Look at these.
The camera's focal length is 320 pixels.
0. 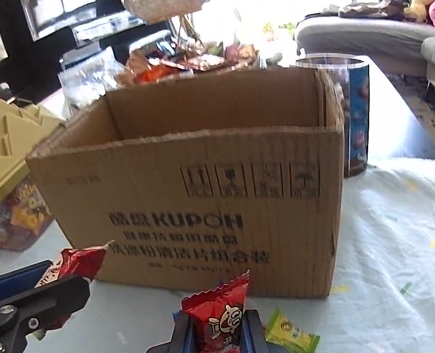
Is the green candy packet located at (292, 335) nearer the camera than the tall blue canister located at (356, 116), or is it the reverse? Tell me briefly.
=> That's the green candy packet.
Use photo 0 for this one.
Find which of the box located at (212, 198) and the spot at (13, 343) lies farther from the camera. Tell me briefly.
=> The box located at (212, 198) is farther.
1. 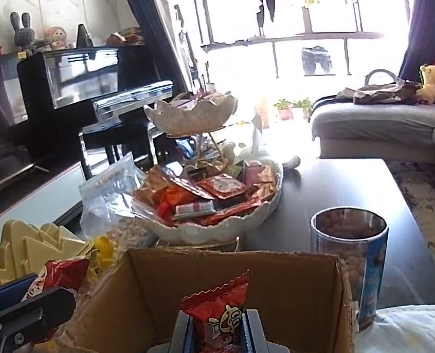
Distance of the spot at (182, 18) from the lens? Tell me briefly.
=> Looks like 370.0 cm.
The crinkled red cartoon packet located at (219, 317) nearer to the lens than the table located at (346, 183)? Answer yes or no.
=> Yes.
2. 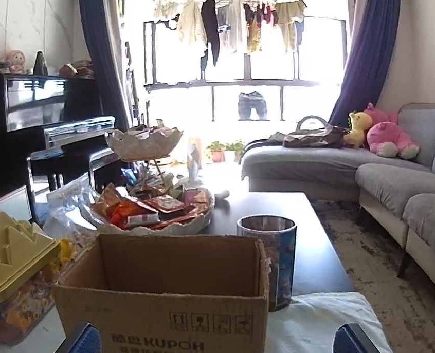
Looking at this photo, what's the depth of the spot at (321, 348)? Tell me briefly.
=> Its depth is about 38.1 cm.
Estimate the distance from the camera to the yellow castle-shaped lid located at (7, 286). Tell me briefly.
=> Approximately 37.3 cm.
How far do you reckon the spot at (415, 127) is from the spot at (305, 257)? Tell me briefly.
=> Around 206.4 cm.
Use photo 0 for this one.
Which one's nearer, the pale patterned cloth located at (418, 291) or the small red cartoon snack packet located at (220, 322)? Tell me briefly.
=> The small red cartoon snack packet.
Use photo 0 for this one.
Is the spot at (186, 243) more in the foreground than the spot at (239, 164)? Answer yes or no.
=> No.
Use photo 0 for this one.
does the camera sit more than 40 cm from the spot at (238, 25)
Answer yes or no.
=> Yes.
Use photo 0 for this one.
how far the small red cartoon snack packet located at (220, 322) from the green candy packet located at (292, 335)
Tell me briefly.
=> Roughly 12.3 cm in a straight line.
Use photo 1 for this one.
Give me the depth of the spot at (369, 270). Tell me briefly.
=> The depth is 31.5 cm.
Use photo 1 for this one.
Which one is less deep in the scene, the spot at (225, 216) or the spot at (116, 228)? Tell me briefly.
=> The spot at (225, 216) is closer.
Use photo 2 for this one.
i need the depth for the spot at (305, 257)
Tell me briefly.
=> The depth is 66.4 cm.
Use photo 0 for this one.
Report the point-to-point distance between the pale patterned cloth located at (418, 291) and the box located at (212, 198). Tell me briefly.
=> It's about 19.2 cm.
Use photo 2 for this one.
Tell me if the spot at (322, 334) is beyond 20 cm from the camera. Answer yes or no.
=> Yes.
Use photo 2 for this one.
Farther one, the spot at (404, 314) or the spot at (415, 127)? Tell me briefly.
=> The spot at (415, 127), I'd say.
